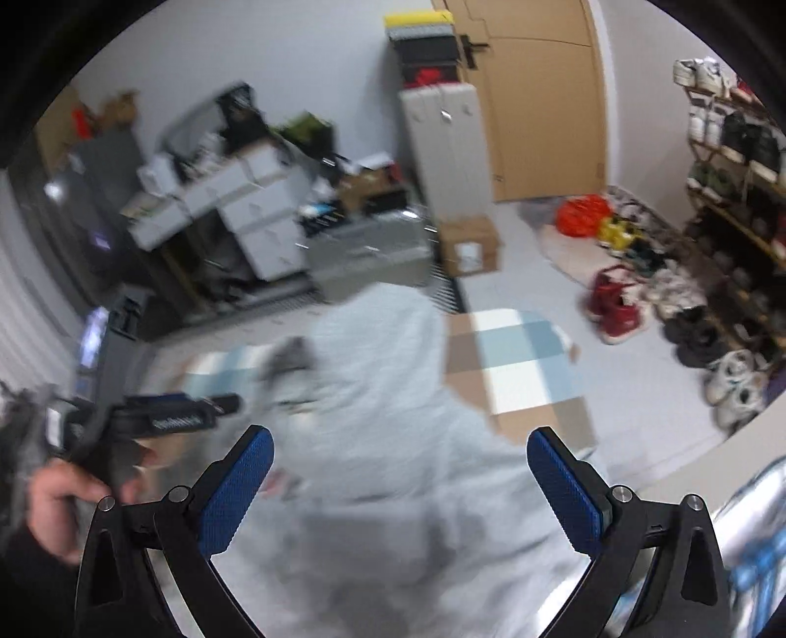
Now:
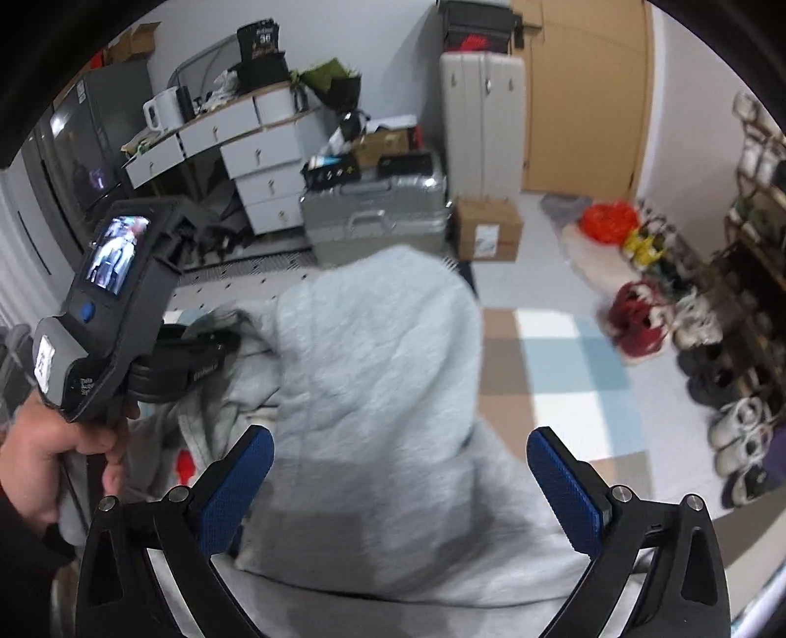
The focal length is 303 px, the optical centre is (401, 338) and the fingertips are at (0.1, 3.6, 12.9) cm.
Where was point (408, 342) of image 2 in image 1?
[392, 351]
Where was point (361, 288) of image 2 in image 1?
[351, 319]
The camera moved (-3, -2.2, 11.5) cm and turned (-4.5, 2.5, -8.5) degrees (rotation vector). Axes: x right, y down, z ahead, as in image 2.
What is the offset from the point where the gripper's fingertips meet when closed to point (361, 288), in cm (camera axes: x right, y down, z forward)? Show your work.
Same point in image 1: (351, 319)
Lens distortion: too large to triangulate
Estimated depth ≈ 21.2 cm
Right of the camera = (x - centre x) × depth / focal length = (361 - 401) × 21.2 / 303 = -2.8 cm
Down from the camera = (y - centre y) × depth / focal length = (288 - 338) × 21.2 / 303 = -3.5 cm
From the fingertips = (right, down, depth) - fingertips = (-2.8, -3.5, 21.2) - (0.1, 3.6, 12.9) = (-2.9, -7.1, 8.3) cm
Between the fingers? no
